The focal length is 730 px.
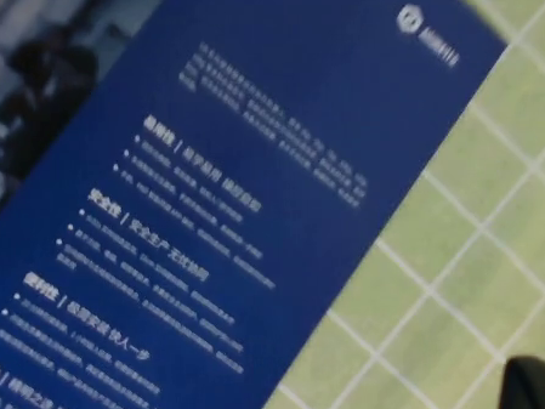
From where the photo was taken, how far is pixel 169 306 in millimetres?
314

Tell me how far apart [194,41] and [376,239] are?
0.402 ft

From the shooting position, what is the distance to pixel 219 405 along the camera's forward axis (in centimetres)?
31.9

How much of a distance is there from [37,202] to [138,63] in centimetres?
7.2

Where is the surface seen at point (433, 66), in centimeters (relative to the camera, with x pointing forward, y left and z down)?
(35.1, -7.6, -6.5)

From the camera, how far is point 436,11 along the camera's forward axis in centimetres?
35.1

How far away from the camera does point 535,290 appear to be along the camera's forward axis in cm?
36.5

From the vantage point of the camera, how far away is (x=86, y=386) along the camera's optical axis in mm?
305

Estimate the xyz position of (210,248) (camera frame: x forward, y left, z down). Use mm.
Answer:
(320, 27, 19)

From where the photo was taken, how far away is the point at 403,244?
34.8cm

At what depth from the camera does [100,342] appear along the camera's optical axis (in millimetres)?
307

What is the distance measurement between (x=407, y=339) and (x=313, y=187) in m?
0.09

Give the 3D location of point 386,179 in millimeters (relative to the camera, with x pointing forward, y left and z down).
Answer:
(344, -53, -12)

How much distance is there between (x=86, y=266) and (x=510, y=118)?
213 millimetres

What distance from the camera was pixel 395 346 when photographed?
1.134 feet

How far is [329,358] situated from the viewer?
0.34m

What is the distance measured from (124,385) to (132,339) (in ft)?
0.06

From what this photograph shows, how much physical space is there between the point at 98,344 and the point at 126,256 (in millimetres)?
38
